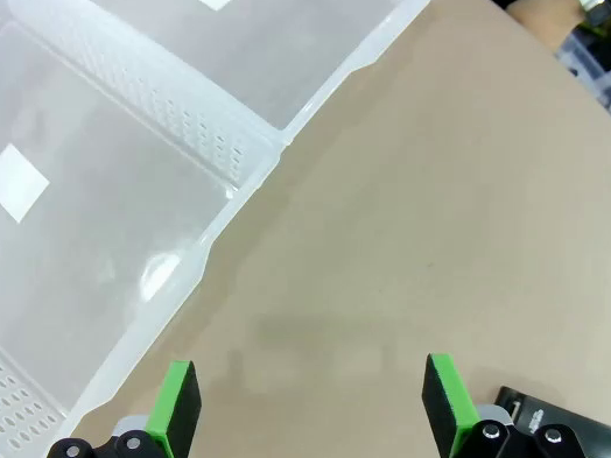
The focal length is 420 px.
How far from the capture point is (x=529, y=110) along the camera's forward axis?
1.042 ft

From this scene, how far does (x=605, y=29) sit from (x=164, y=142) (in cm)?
197.9

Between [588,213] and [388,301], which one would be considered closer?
[388,301]

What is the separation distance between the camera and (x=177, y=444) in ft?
0.34

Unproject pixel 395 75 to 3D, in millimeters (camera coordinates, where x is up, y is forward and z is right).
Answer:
(117, 301, 68)

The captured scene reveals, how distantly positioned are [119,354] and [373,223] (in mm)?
177

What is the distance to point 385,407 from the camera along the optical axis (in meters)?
0.26

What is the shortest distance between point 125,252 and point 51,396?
108 mm

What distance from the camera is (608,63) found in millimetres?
1397

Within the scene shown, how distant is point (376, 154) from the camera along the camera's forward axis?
11.29 inches

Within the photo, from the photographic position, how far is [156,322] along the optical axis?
176mm

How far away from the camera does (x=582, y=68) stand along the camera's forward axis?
140.5cm

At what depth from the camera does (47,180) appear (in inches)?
9.71

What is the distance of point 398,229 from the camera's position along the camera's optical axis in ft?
0.92

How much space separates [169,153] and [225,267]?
0.08m

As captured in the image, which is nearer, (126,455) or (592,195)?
(126,455)

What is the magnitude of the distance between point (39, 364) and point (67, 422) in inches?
3.51

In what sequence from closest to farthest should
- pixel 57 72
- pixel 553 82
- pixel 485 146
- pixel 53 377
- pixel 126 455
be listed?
pixel 126 455 < pixel 53 377 < pixel 57 72 < pixel 485 146 < pixel 553 82

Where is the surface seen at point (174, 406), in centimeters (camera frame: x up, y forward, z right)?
(-4.9, 10.7, -3.7)

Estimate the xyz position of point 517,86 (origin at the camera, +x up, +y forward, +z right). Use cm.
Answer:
(12.4, 32.0, 18.2)

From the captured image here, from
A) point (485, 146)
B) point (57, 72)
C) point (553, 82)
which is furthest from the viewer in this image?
point (553, 82)

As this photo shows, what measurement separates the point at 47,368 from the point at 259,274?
0.503ft

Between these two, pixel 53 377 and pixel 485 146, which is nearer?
pixel 53 377
